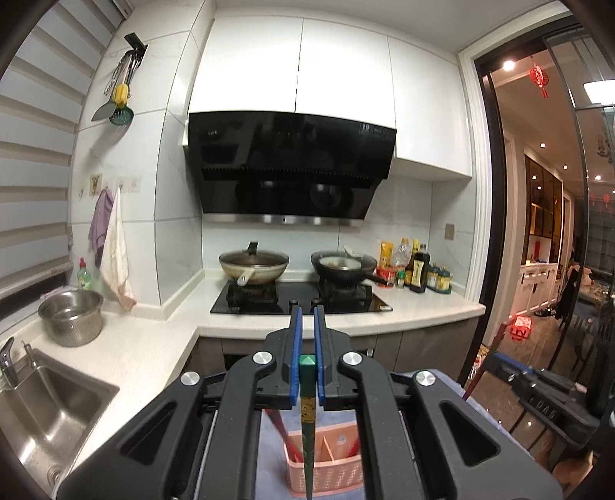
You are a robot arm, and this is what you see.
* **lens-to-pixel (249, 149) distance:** 89.3 centimeters
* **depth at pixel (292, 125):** 85.7 centimeters
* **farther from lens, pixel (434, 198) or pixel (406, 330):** pixel (434, 198)
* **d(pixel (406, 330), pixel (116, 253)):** 113.8 centimeters
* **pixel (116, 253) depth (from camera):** 60.8 centimeters
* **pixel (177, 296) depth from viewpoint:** 84.9 centimeters
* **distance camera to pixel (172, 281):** 82.4 centimeters
